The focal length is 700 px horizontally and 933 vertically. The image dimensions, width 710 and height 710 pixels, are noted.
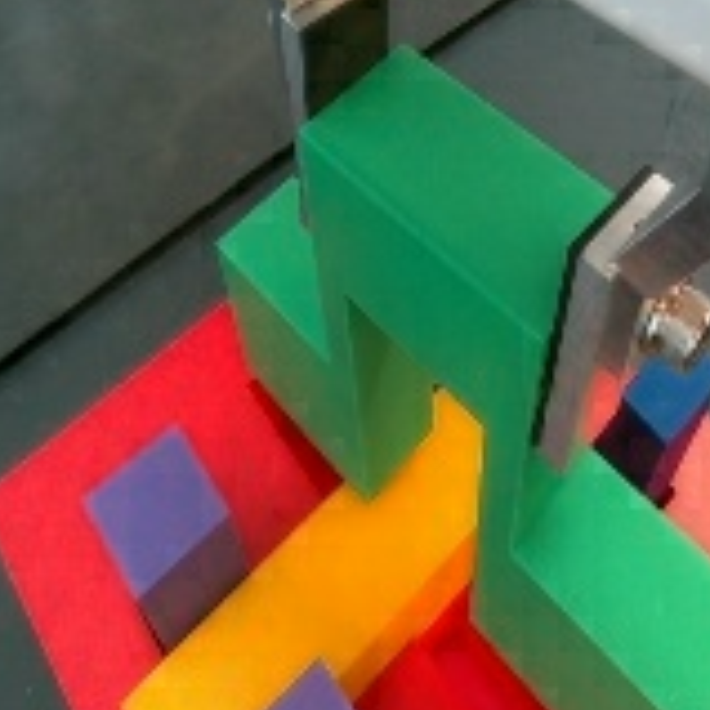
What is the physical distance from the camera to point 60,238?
0.364 metres

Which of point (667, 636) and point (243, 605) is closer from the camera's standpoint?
point (667, 636)

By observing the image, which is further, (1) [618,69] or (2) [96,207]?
(1) [618,69]

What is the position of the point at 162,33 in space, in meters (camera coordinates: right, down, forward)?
(-0.098, -0.124, 0.380)

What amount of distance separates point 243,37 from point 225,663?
279mm

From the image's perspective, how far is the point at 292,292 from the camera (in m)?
0.209

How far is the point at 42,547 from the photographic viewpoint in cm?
25.3

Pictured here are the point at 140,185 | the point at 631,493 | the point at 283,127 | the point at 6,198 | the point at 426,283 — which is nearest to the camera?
the point at 426,283

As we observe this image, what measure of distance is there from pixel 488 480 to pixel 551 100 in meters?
0.328

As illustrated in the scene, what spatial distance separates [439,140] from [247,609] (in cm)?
12.1

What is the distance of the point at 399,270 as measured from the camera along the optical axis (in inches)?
5.61

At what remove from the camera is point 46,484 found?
264 mm

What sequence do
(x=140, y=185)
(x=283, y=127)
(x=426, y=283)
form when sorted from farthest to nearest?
1. (x=283, y=127)
2. (x=140, y=185)
3. (x=426, y=283)

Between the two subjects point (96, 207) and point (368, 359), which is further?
point (96, 207)

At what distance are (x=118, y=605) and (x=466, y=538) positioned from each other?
0.396 feet

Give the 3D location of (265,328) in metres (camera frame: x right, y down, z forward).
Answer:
(-0.027, -0.006, 0.221)

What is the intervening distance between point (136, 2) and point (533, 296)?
1.032 feet

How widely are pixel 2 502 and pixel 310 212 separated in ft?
0.553

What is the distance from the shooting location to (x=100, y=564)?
24.8 centimetres

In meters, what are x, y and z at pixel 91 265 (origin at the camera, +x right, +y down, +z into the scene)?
(-0.134, -0.033, 0.371)

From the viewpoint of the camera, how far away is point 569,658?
0.534 ft

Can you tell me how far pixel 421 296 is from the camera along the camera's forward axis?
140 mm

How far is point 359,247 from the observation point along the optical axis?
0.152 meters
